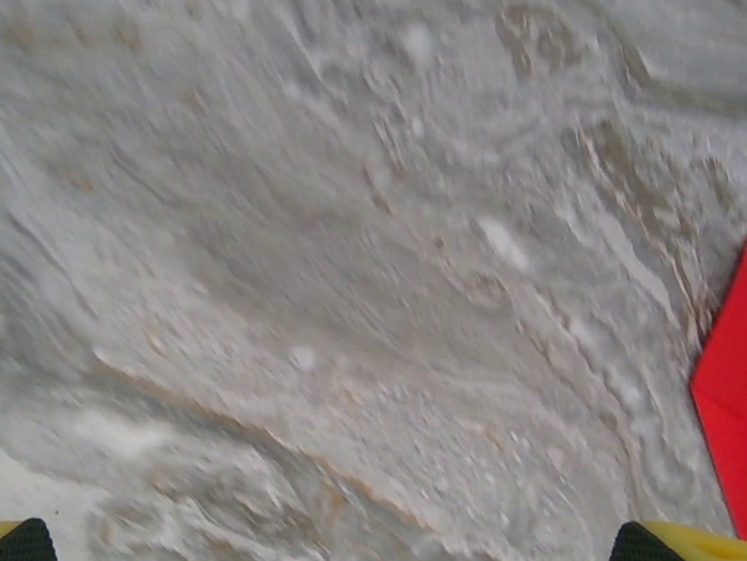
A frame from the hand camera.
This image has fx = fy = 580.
The along-axis distance from the fingertips to the plane seen at (744, 397) works out to 18.2 centimetres.
From the hand's current position, the plane seen at (744, 397) is to the right.
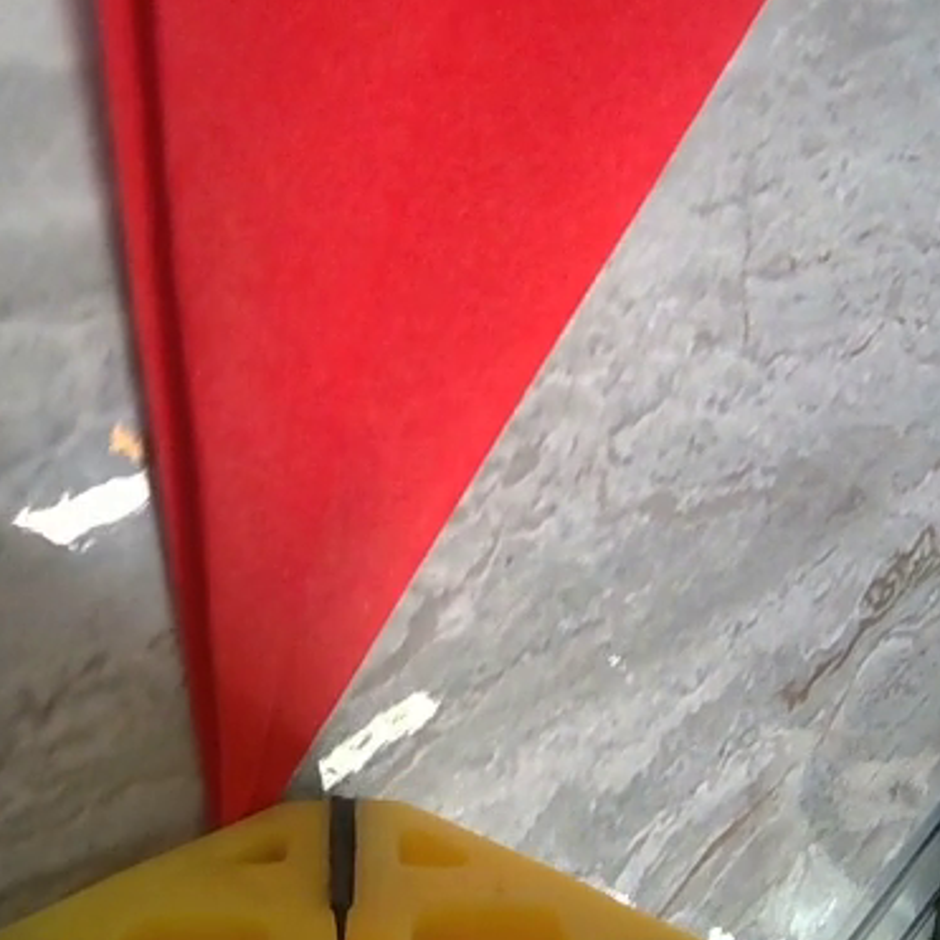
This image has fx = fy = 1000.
The along-axis distance from the fingertips to the paper seen at (363, 259) works out to 0.9 centimetres.
